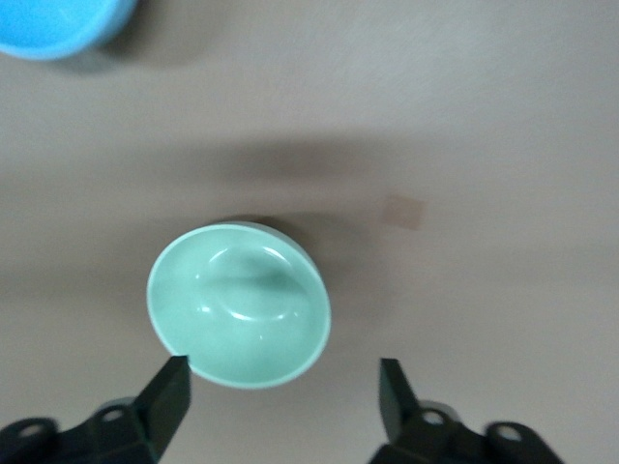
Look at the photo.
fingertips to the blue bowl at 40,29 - 17cm left, then 18cm up, then 11cm forward.
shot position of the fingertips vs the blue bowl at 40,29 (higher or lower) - Lower.
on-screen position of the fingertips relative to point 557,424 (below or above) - Above.
